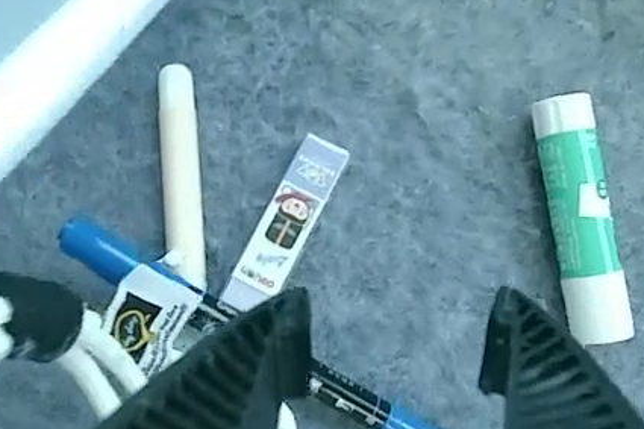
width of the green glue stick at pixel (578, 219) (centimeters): 1.9
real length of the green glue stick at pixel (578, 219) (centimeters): 8.1
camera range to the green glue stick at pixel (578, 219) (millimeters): 221
